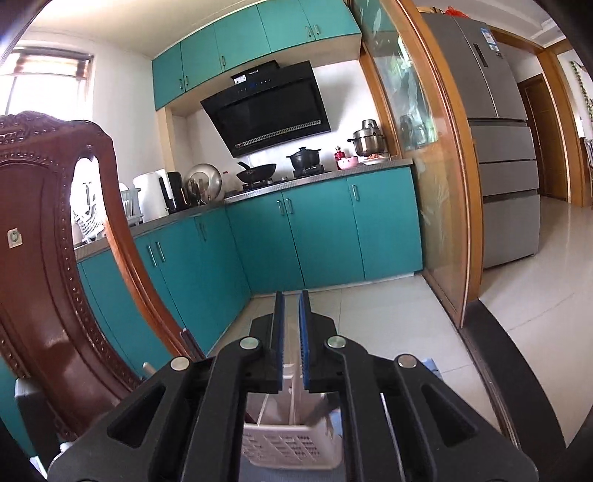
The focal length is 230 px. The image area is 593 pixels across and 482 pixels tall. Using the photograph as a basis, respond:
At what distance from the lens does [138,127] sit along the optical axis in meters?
1.291

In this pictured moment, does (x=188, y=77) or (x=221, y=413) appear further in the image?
(x=188, y=77)

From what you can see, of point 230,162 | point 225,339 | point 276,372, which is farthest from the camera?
point 230,162

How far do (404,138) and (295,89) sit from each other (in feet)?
2.741

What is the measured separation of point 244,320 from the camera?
4.593 ft

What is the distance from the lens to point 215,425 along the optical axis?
0.041 m

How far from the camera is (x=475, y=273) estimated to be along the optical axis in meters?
0.872

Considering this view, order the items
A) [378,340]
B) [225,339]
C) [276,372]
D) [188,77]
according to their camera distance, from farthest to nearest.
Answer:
[188,77] > [225,339] > [378,340] > [276,372]

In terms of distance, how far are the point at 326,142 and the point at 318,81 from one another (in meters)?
0.581

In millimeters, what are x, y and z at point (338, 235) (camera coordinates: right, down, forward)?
(284, -34, 1423)

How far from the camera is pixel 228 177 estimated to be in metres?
1.826

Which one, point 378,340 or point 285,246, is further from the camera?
point 285,246

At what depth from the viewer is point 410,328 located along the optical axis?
3.164ft

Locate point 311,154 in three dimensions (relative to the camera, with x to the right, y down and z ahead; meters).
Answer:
(0.128, -0.612, 1.532)

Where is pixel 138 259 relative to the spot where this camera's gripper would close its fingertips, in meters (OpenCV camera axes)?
(-0.239, -0.009, 0.165)

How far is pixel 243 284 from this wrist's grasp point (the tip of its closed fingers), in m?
1.520

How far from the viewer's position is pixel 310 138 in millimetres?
1723

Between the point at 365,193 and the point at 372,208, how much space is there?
0.341 ft

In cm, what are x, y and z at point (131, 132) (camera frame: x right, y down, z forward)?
(-119.0, -80.3, 122.8)

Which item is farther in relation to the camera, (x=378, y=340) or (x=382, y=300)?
(x=382, y=300)

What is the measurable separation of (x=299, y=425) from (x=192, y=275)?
1.074 meters

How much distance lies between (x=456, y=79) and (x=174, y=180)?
1.862 metres

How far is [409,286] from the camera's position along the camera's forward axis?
1.318m

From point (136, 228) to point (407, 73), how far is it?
4.786 ft

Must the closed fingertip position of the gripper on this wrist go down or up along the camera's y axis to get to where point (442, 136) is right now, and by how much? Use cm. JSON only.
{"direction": "up", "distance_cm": 46.8}

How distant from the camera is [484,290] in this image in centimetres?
96.1

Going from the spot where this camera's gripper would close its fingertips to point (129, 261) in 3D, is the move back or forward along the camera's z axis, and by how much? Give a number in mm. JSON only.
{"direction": "forward", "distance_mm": 148}
